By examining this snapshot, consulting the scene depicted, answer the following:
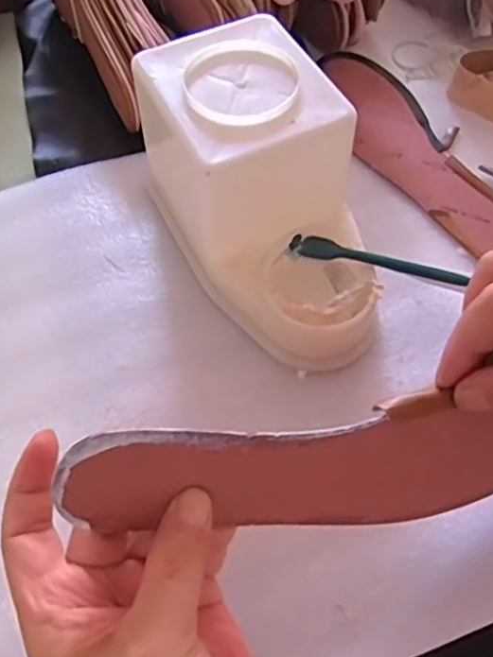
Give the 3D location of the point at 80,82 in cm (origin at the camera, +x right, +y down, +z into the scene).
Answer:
(-14.2, -21.1, 51.5)

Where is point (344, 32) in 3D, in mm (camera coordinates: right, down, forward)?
(84, -253, 513)

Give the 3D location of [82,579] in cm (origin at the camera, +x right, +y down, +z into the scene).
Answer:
(-7.0, 10.7, 26.8)

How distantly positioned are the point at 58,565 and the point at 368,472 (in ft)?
0.471

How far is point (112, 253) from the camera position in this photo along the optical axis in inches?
16.72

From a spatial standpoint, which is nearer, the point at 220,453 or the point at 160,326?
the point at 220,453

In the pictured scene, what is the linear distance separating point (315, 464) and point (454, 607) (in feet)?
0.380

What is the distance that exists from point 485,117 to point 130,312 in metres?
0.319

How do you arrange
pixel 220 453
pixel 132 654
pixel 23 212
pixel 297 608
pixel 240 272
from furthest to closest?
pixel 23 212, pixel 240 272, pixel 297 608, pixel 220 453, pixel 132 654

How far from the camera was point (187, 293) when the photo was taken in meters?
0.405

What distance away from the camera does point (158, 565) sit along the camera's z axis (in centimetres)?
24.3

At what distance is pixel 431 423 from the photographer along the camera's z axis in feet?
0.946

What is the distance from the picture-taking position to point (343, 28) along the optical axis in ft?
1.660

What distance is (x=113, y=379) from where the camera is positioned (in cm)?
38.1

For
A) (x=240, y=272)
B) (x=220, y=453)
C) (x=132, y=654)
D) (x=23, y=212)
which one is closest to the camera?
(x=132, y=654)

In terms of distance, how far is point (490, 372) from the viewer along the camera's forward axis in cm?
26.9

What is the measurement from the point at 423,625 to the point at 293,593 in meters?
0.065

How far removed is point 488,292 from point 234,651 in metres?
0.189

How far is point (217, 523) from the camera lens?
0.271 meters

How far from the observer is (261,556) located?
325mm

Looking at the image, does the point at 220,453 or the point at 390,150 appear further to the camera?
the point at 390,150

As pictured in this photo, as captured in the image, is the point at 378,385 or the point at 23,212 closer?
the point at 378,385

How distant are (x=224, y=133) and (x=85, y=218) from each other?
15.4cm
